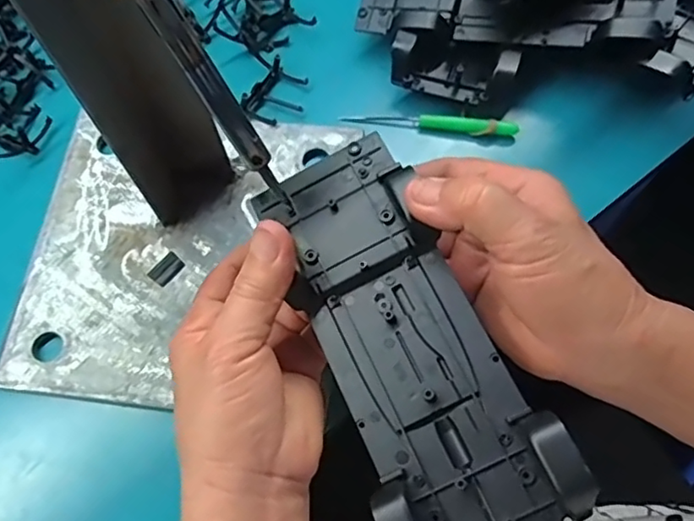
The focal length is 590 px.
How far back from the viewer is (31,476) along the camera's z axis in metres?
0.317

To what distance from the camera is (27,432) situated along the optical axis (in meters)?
0.329

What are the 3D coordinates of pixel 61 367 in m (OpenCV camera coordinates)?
(-0.167, 0.063, 0.337)

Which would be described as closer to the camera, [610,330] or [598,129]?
[610,330]

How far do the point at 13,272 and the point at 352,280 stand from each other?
25.2cm

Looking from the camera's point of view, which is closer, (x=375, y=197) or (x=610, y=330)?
(x=610, y=330)

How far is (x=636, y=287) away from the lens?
0.839 feet

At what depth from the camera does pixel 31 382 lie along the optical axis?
334 mm

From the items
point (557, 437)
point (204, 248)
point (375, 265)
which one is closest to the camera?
point (557, 437)

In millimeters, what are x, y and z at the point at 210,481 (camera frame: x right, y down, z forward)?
(-56, 91, 233)

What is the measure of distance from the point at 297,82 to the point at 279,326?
0.199 meters

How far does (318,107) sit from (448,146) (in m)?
0.093

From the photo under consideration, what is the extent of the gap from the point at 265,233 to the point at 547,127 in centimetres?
25.1

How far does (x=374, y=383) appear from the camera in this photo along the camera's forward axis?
0.257 meters

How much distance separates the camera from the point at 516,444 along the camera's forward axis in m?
0.235

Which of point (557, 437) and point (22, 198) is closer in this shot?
point (557, 437)

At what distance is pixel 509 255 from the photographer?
0.794 ft

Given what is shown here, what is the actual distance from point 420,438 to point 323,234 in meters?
0.106

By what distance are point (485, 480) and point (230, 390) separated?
111mm

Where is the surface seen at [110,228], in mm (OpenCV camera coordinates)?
(-151, -19, 374)

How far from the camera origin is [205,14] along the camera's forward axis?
45.0 centimetres

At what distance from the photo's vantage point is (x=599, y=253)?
25.3cm

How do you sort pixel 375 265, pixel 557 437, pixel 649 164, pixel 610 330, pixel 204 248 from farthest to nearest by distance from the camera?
pixel 649 164 > pixel 204 248 > pixel 375 265 > pixel 610 330 > pixel 557 437
